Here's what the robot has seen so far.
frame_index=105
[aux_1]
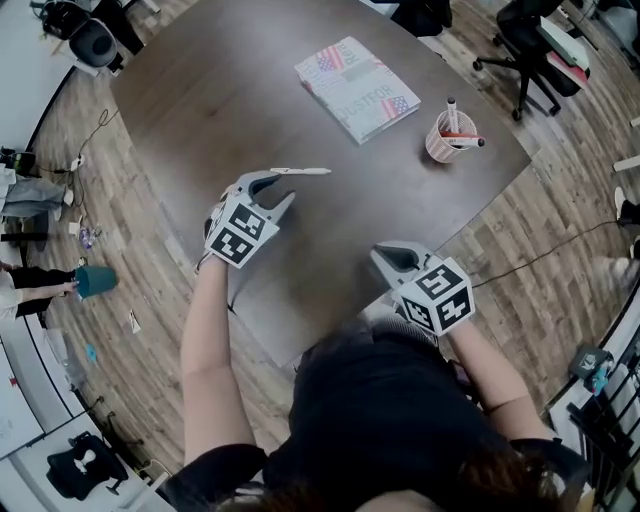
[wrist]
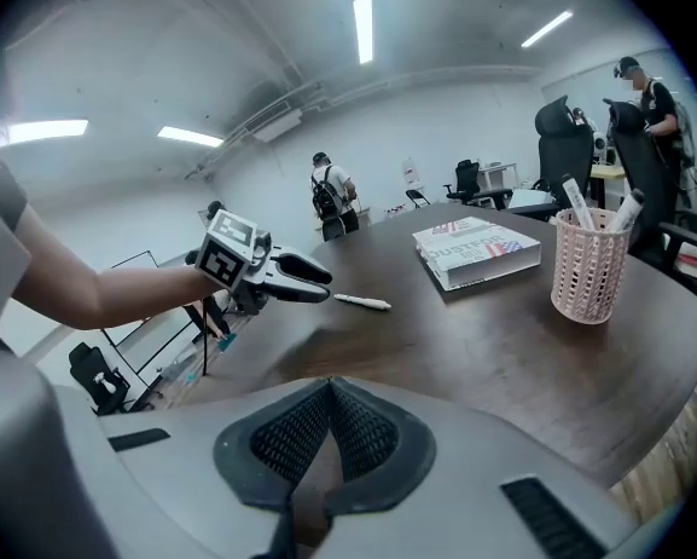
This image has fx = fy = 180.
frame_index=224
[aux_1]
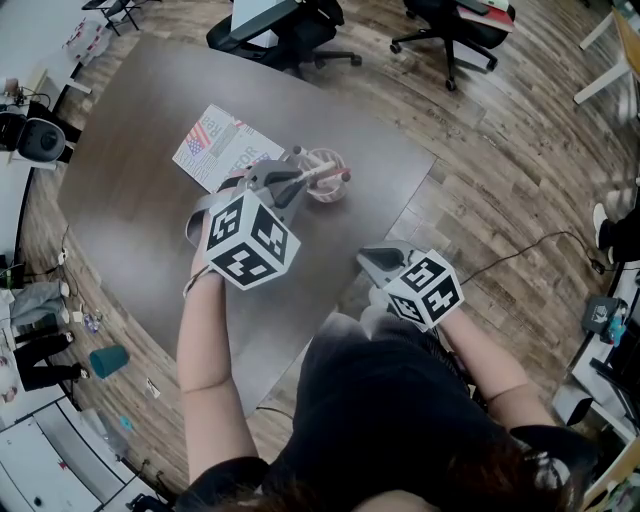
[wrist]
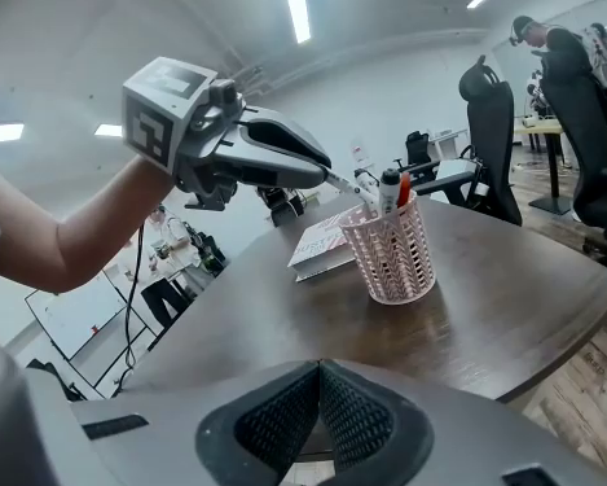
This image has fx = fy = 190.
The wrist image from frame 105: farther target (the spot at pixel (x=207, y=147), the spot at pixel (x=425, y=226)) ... the spot at pixel (x=207, y=147)
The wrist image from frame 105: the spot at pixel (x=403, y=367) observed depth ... 7.2 inches
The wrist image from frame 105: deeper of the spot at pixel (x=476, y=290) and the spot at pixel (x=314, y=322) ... the spot at pixel (x=314, y=322)
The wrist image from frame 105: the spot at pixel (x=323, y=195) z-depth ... 80.7 inches
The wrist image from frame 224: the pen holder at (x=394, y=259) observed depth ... 7.0 inches
